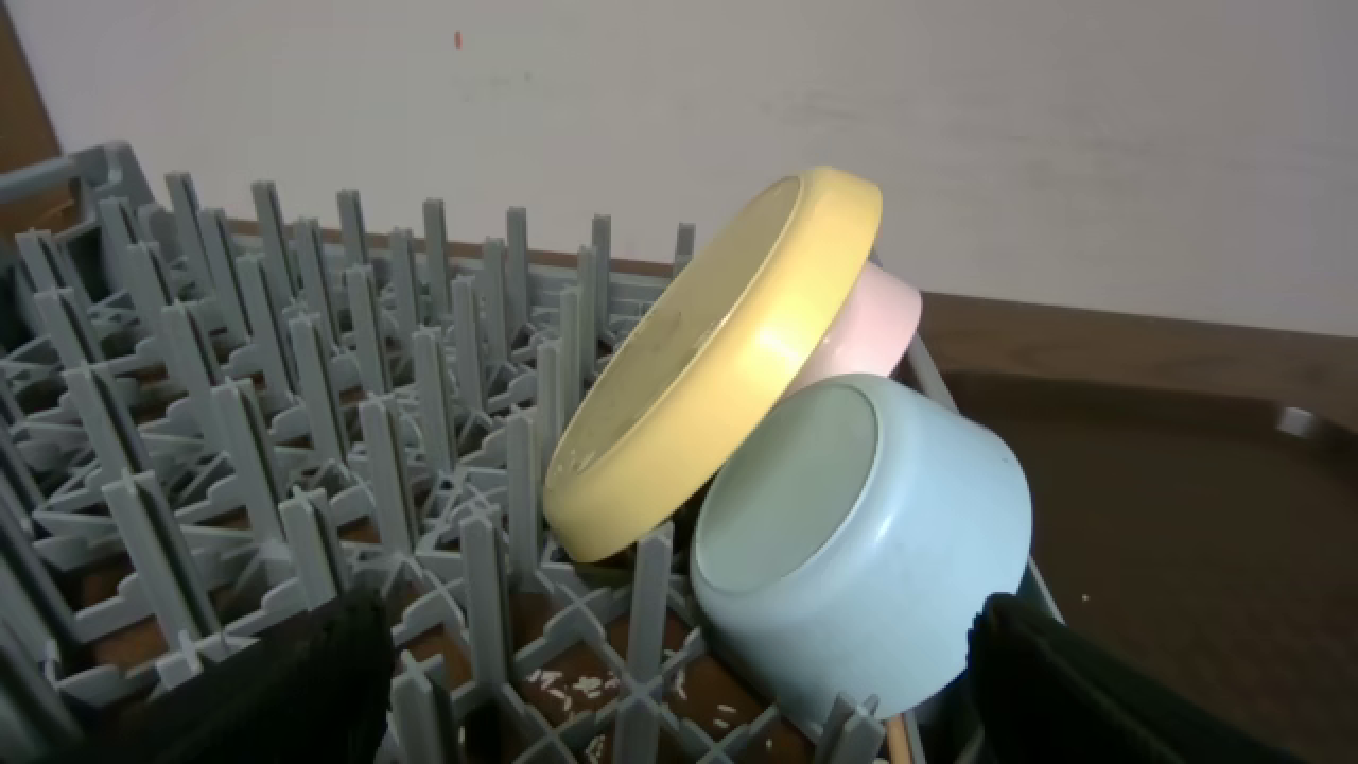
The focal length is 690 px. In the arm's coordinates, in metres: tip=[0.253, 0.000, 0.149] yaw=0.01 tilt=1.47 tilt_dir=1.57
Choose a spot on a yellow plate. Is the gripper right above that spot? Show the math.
Yellow plate: at (701, 372)
Going straight down, the gripper lands: below the image
Error right in the image ≈ 0.007 m
Error up in the image ≈ 0.104 m
Image right, in the arm's axes = (cos(yaw), sin(yaw)) = (cos(0.01), sin(0.01)) = (1.000, 0.010)
Image up, in the arm's axes = (-sin(yaw), cos(yaw)) = (-0.010, 1.000)
Move = error right · image right + error up · image up = 0.007 · (1.000, 0.010) + 0.104 · (-0.010, 1.000) = (0.006, 0.104) m
New position = tip + move = (0.253, 0.000) + (0.006, 0.104) = (0.259, 0.104) m
Distance to move = √(0.006² + 0.104²) = 0.104 m
Lined up (within 0.02 m)? 0.104 ≥ 0.02, so no
